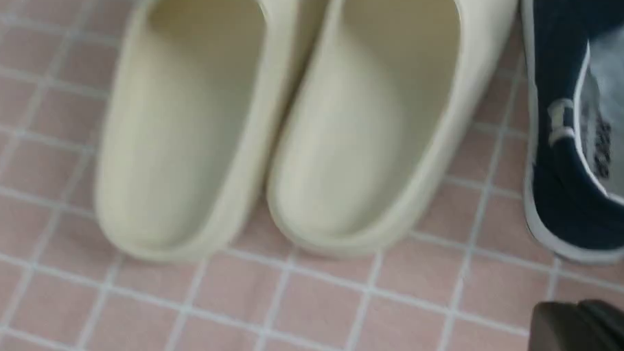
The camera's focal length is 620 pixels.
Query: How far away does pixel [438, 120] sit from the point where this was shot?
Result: 34.2 cm
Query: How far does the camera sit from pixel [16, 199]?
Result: 38.8 cm
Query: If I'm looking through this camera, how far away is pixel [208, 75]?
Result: 38.9 cm
